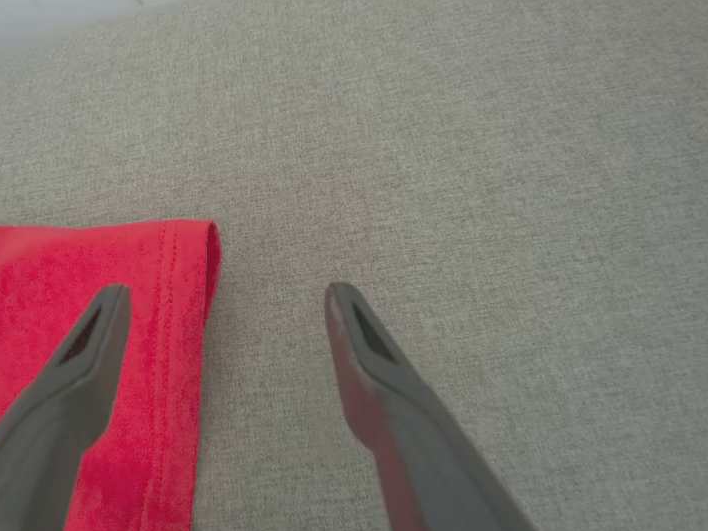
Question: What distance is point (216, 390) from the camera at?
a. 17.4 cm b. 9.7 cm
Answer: a

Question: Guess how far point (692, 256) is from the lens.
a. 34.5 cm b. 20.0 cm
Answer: b

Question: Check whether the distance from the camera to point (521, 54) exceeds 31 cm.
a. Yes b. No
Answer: b

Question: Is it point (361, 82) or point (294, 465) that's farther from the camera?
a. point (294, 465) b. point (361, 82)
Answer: b

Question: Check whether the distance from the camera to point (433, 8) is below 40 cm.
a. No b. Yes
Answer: b

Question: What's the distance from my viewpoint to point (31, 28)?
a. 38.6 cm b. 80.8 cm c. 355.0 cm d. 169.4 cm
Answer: a

